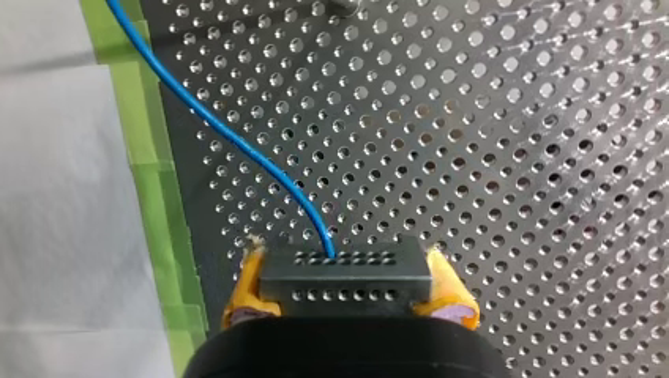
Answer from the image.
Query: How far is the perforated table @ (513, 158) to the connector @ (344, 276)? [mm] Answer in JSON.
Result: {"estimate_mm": 251}
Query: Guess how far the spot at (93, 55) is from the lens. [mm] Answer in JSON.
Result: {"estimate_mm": 374}
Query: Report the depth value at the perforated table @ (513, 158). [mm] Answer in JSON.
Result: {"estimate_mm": 325}
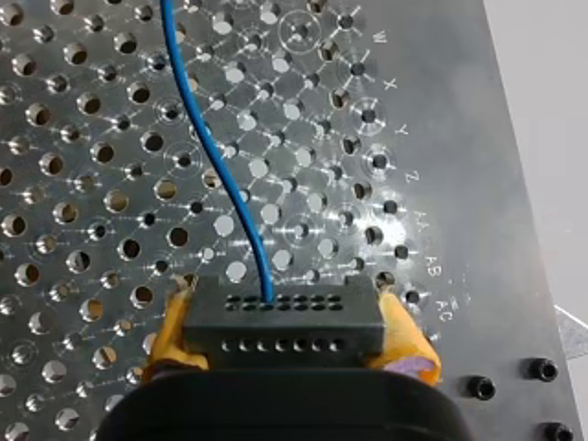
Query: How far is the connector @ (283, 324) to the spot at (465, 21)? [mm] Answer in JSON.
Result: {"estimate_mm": 189}
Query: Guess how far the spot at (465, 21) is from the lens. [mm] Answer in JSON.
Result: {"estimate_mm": 245}
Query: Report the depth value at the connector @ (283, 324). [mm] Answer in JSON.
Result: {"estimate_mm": 107}
